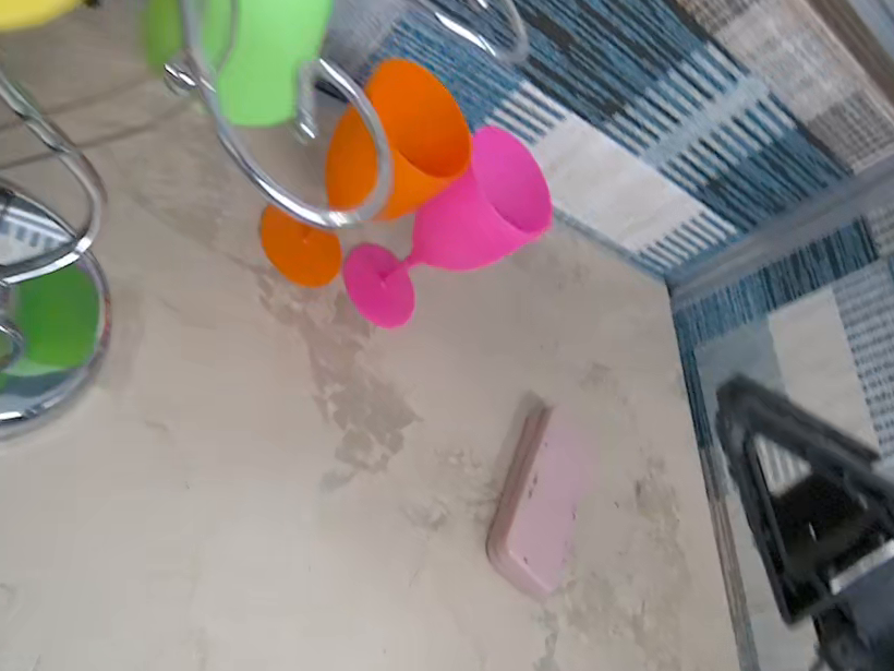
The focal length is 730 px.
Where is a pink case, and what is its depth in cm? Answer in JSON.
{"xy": [548, 475], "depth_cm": 65.7}
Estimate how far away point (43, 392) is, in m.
0.409
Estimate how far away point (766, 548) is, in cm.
29.4
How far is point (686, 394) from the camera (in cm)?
93.5
